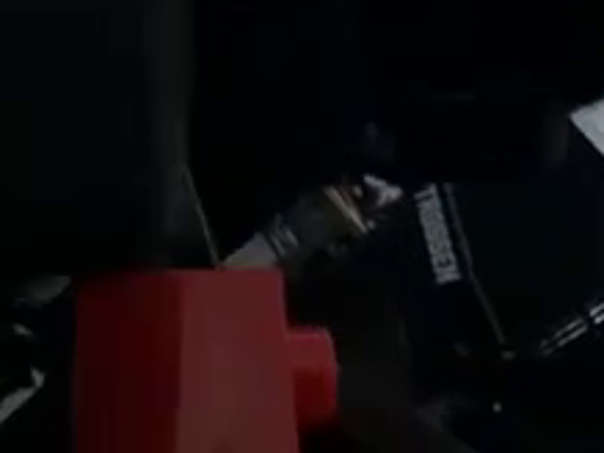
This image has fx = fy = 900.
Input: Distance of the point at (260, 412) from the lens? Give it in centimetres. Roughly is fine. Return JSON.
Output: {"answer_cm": 8}
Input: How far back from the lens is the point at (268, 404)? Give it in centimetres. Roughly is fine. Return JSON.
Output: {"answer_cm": 8}
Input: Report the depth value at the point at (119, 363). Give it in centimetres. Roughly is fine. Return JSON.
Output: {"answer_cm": 8}
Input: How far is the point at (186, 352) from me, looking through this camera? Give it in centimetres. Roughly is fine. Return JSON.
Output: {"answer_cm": 8}
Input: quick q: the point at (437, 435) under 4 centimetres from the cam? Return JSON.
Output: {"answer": false}
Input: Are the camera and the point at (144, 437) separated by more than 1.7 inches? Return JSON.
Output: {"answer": true}
